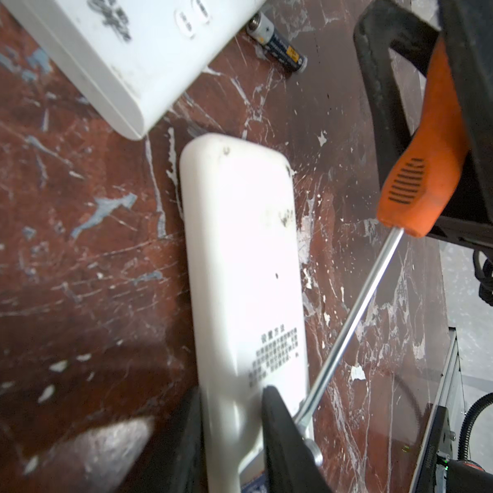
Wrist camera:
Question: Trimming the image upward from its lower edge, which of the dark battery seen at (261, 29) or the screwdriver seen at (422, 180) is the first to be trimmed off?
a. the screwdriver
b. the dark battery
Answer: a.

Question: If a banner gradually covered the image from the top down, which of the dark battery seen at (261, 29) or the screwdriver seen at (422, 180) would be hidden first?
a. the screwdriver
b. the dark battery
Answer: b.

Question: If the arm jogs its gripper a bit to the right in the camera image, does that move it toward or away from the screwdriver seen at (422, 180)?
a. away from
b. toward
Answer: b.

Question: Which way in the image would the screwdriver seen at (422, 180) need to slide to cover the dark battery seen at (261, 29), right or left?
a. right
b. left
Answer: b.

